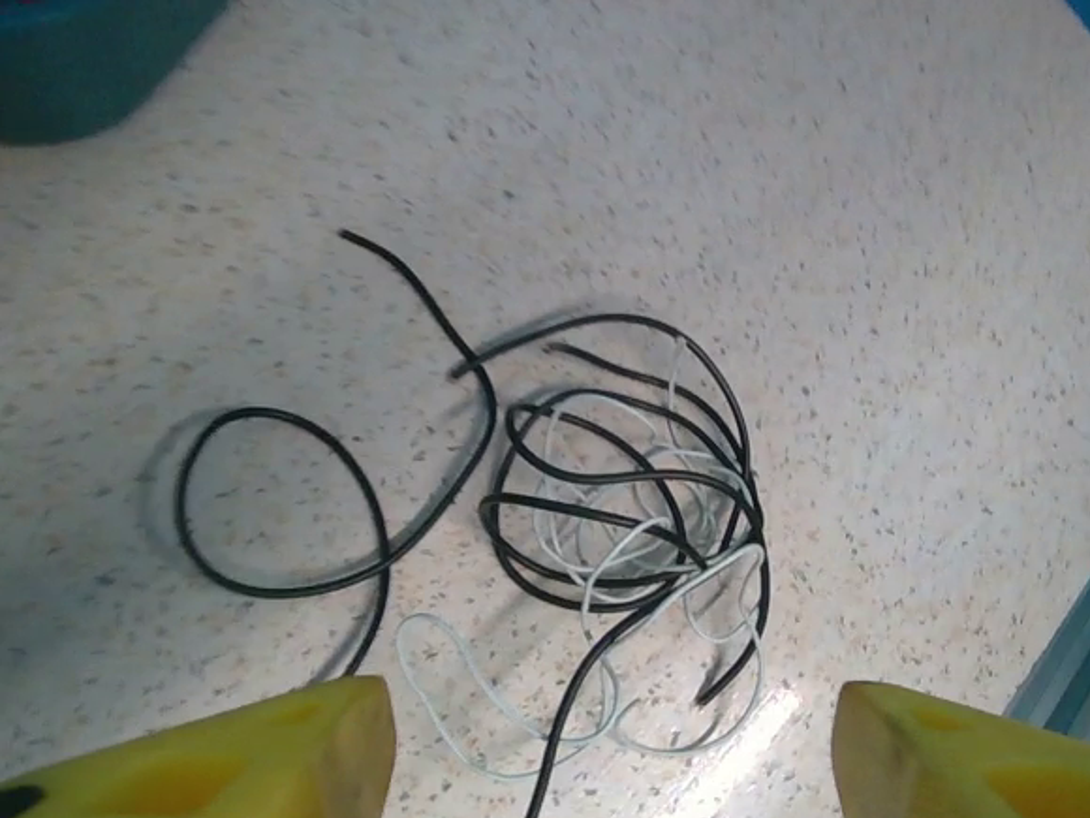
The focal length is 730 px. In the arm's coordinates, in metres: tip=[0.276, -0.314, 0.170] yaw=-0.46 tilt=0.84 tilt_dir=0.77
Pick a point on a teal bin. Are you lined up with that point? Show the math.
Teal bin: at (81, 61)
Where the gripper would land if lowered vertically: (445, 696)
Gap right in the image ≈ -0.118 m
Gap up in the image ≈ 0.167 m
Image right, in the arm's axes = (cos(yaw), sin(yaw)) = (cos(-0.46), sin(-0.46)) = (0.896, -0.444)
Image up, in the arm's axes = (-sin(yaw), cos(yaw)) = (0.444, 0.896)
Move = gap right × image right + gap up × image up = -0.118 × (0.896, -0.444) + 0.167 × (0.444, 0.896) = (-0.032, 0.202) m
New position = tip + move = (0.276, -0.314) + (-0.032, 0.202) = (0.244, -0.112) m
Length of the move = √((-0.032)² + 0.202²) = 0.205 m
Lined up (within 0.02 m)? 0.205 ≥ 0.02, so no
